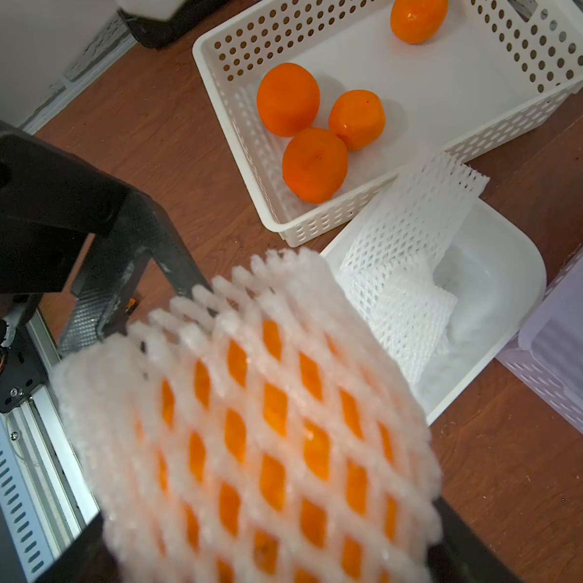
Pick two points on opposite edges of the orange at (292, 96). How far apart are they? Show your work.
Physical span ≈ 7.2 cm
Edge pixels: (260, 115), (316, 82)
Span in pixels = √((316 − 260)² + (115 − 82)²) = 65 px
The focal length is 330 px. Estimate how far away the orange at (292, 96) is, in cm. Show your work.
Depth = focal length × physical span ÷ span in pixels = 330 × 7.2 ÷ 65 = 36.6 cm
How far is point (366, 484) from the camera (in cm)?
5.8
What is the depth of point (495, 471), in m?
0.308
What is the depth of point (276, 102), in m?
0.369
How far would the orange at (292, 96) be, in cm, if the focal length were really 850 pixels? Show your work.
Depth = focal length × physical span ÷ span in pixels = 850 × 7.2 ÷ 65 = 94.2 cm
